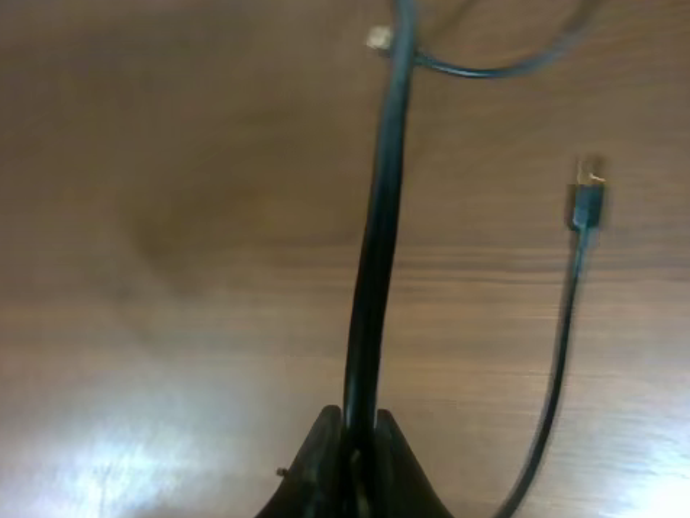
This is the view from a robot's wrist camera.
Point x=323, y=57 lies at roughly 40.3 centimeters from the camera.
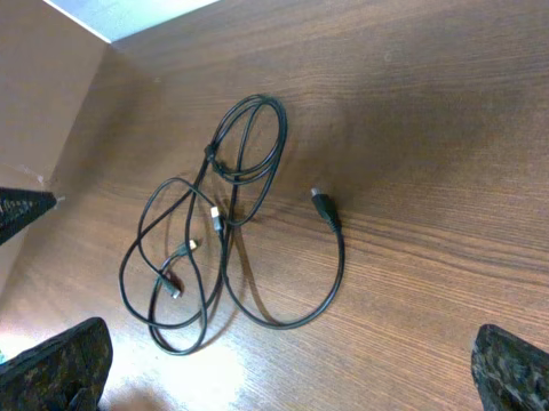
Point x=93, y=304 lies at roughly 65.8 centimeters from the camera.
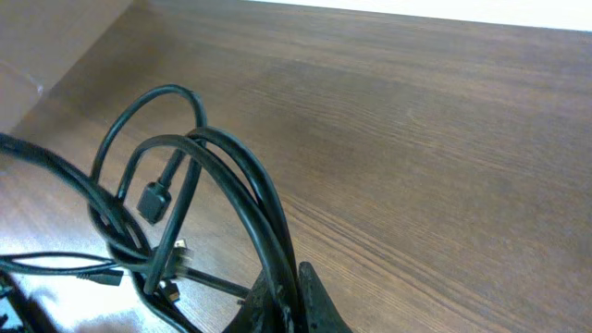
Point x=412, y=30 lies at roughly 51.7 centimeters from the camera.
